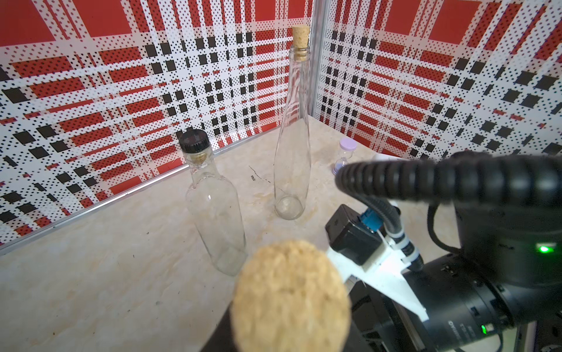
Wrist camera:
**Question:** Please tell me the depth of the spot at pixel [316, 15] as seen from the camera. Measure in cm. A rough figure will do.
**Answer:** That's 64 cm.

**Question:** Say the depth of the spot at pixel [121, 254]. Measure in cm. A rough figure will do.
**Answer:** Maybe 39 cm.

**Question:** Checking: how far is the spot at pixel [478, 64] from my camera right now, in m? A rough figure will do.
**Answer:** 0.43 m, roughly.

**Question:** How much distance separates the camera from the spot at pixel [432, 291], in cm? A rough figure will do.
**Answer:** It's about 16 cm away.

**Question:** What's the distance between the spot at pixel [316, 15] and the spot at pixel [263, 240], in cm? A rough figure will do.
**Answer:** About 67 cm.

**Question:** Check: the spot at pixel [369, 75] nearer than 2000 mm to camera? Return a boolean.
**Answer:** true

